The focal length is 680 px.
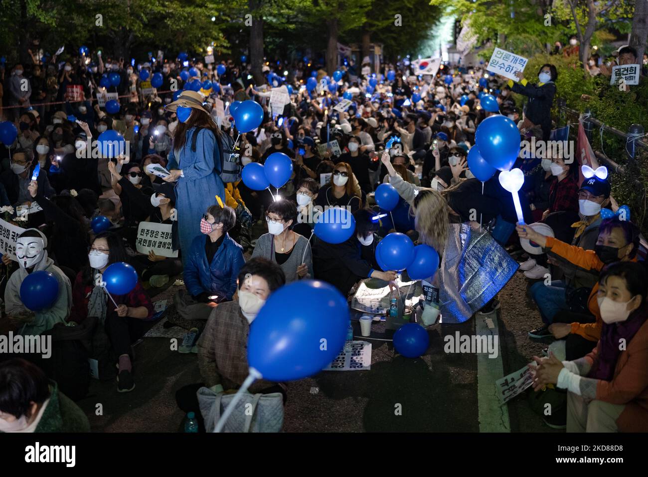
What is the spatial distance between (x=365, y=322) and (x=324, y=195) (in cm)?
221

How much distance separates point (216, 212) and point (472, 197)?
300 cm

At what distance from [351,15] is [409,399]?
28.1 m

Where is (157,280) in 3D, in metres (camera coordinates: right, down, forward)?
(-2.02, 0.51, 8.23)

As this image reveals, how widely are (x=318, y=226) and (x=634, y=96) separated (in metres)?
5.87

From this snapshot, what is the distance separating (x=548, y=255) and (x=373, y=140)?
26.9 ft

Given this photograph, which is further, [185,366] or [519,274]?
[519,274]

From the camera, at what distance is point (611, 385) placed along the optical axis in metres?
4.12

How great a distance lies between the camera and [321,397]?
17.9 ft

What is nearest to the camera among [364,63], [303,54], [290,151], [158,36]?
[290,151]

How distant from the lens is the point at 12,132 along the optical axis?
10836 mm

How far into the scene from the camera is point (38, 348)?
546 centimetres

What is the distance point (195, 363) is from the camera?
241 inches

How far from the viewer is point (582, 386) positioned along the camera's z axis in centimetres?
423

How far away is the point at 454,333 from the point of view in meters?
6.64

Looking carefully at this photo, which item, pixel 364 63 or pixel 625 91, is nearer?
pixel 625 91

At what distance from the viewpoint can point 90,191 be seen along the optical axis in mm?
9734

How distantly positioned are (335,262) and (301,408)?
1.89 meters

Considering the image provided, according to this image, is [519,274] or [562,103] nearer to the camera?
[519,274]

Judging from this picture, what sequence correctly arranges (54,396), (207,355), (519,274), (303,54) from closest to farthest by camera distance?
(54,396)
(207,355)
(519,274)
(303,54)

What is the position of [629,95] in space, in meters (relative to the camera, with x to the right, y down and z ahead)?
(4.40, -2.05, 9.74)

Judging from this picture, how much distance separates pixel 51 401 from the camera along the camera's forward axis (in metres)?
3.81

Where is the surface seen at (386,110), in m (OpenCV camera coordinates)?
(1.68, -3.43, 18.19)
